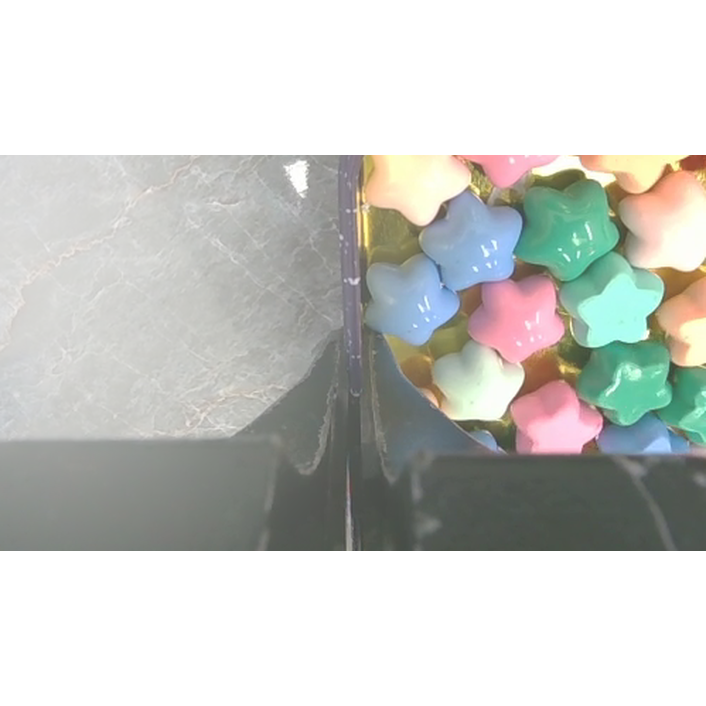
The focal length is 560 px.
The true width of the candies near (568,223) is 2 centimeters.
